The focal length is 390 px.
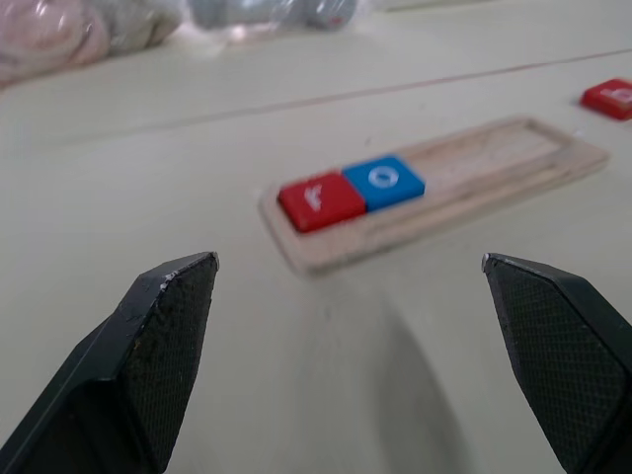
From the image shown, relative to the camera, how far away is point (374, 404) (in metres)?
0.11

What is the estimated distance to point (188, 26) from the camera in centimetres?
36.1

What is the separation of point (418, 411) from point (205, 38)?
372 millimetres

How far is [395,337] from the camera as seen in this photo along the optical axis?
4.98 inches

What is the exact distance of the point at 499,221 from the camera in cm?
16.7

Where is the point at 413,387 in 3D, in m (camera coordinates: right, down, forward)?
(0.029, 0.044, 0.113)

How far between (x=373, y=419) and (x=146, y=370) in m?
0.07

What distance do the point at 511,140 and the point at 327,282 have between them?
5.60 inches

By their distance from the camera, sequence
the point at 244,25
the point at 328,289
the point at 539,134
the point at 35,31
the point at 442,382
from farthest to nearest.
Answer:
1. the point at 244,25
2. the point at 35,31
3. the point at 539,134
4. the point at 328,289
5. the point at 442,382

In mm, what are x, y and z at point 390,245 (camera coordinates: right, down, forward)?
(31, 3, 159)

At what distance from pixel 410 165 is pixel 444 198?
0.03 metres

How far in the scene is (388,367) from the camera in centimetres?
11.9

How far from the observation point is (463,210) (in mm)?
173

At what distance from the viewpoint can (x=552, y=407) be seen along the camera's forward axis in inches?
2.82

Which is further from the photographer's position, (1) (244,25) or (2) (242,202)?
(1) (244,25)

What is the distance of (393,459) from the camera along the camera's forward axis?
0.10 metres

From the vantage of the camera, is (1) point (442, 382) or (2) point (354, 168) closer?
(1) point (442, 382)

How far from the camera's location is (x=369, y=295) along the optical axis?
14.1cm

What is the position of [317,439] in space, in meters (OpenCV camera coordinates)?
(0.001, 0.054, 0.103)

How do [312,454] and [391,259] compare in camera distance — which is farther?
[391,259]

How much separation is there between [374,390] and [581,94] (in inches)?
9.87

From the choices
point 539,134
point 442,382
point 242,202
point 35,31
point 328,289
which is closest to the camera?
point 442,382
